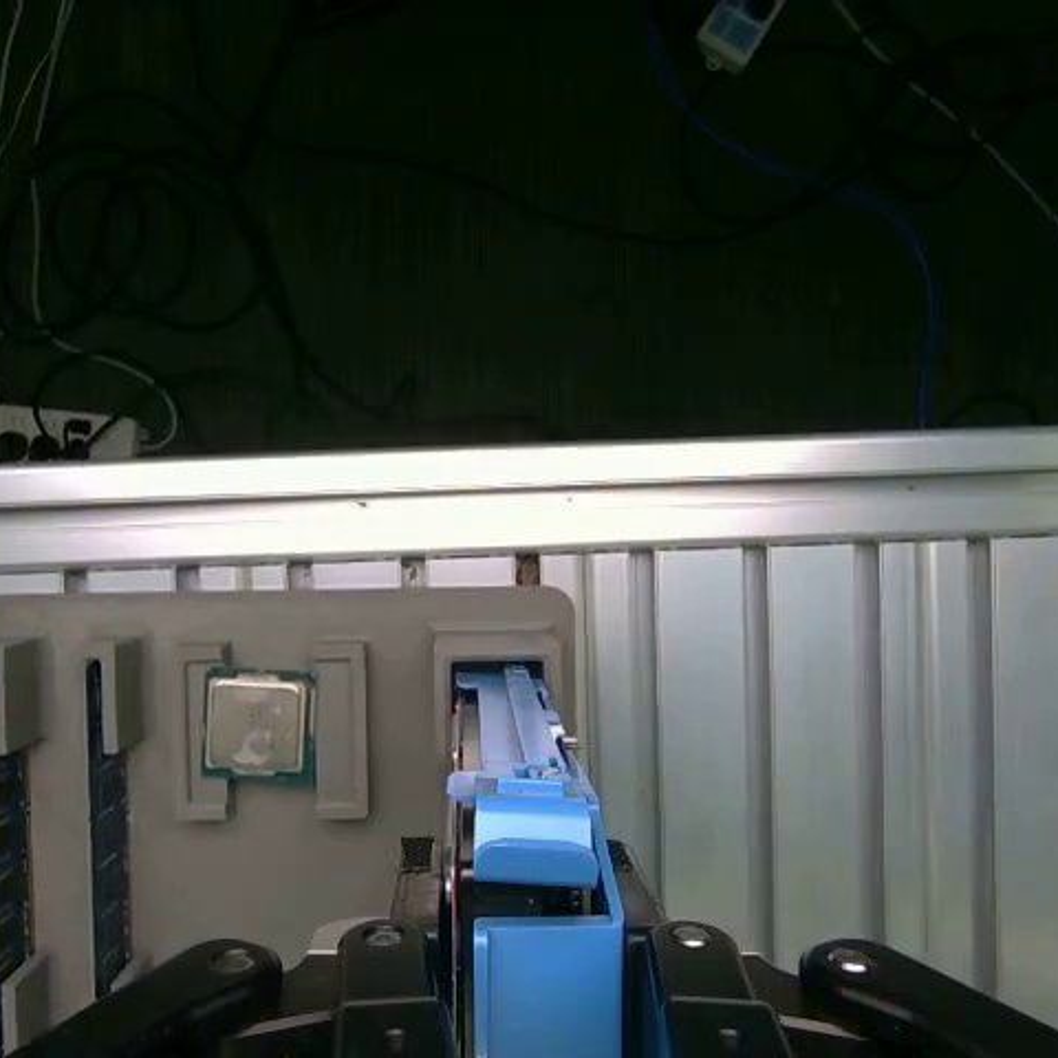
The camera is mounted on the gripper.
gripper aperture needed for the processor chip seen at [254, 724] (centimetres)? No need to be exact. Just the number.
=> 3
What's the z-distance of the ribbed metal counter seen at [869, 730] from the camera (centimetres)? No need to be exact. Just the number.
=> 31
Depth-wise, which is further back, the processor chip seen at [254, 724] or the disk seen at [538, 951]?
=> processor chip
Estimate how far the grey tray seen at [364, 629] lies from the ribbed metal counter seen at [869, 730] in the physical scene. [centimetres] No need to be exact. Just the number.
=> 18
